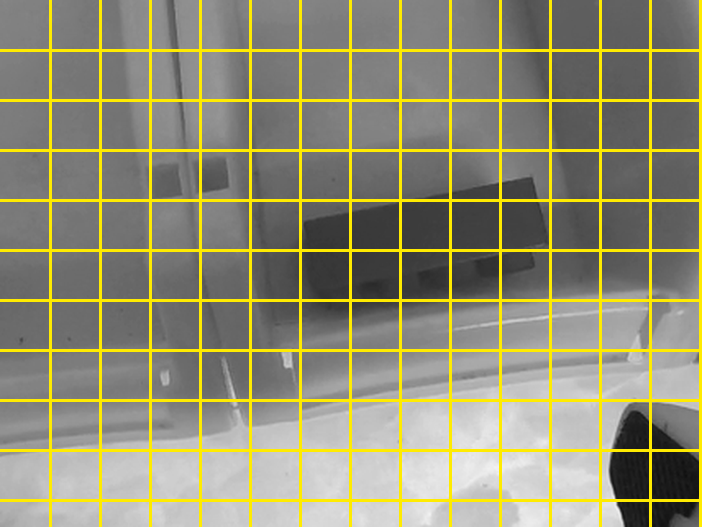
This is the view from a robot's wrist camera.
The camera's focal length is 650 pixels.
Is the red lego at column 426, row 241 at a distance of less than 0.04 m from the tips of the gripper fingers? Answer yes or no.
No.
